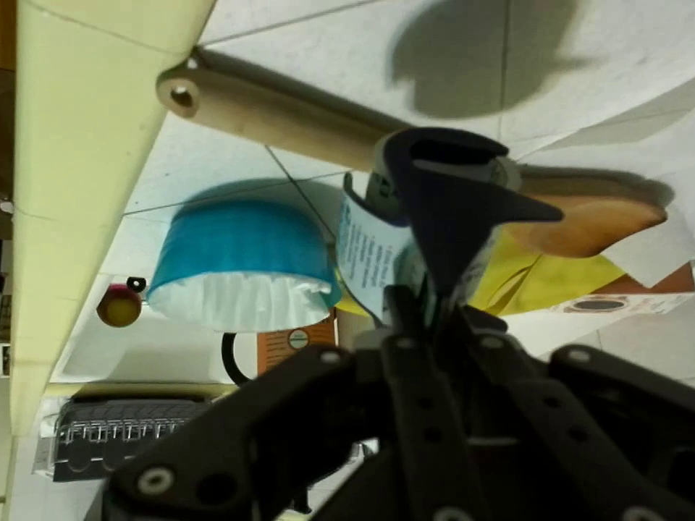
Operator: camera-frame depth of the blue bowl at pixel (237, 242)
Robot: 11.1 in
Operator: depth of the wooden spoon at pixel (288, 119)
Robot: 8.3 in
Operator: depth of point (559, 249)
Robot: 14.1 in
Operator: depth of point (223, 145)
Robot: 9.8 in
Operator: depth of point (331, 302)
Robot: 13.4 in
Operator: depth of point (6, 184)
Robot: 51.8 in
